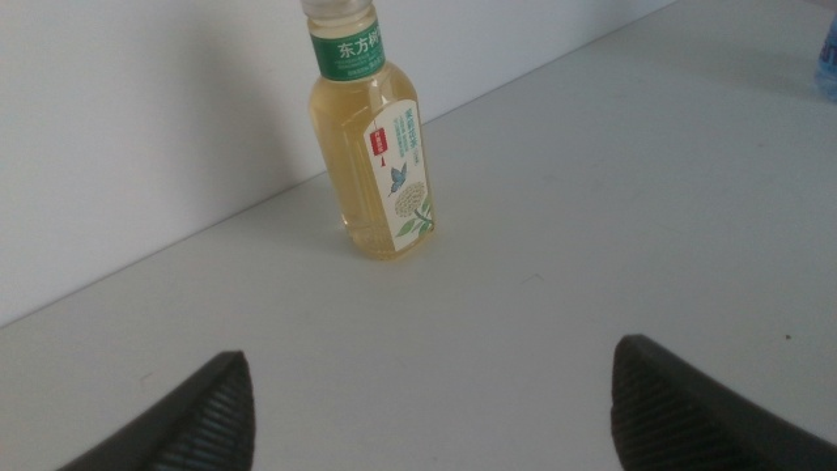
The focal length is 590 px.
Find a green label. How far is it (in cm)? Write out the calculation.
Position in the image: (349, 56)
Edges: (318, 61), (383, 46)
Span in pixels = √((383 − 318)² + (61 − 46)²) = 67 px
True span ≈ 3.9 cm
Depth = focal length × true span / span in pixels = 590 × 3.9 / 67 = 34.3 cm
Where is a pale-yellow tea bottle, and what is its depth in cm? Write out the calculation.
Position in the image: (364, 106)
Edges: (317, 134), (419, 118)
Span in pixels = √((419 − 317)² + (134 − 118)²) = 103 px
True span ≈ 6.6 cm
Depth = focal length × true span / span in pixels = 590 × 6.6 / 103 = 37.8 cm
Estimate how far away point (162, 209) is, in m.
0.477
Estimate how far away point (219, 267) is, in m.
0.463
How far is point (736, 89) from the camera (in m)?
0.524
